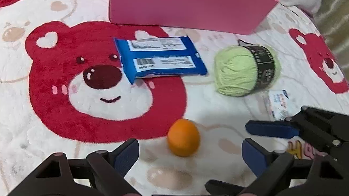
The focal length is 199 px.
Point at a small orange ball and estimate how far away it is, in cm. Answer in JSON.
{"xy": [183, 137], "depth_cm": 22.4}
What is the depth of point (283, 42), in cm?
42.7
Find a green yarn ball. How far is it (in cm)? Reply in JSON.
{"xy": [239, 72], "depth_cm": 25.9}
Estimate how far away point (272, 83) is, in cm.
30.0
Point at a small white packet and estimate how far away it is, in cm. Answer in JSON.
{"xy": [279, 104], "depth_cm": 30.9}
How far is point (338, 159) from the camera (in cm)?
11.8
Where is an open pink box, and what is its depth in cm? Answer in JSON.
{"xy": [186, 0], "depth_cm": 27.9}
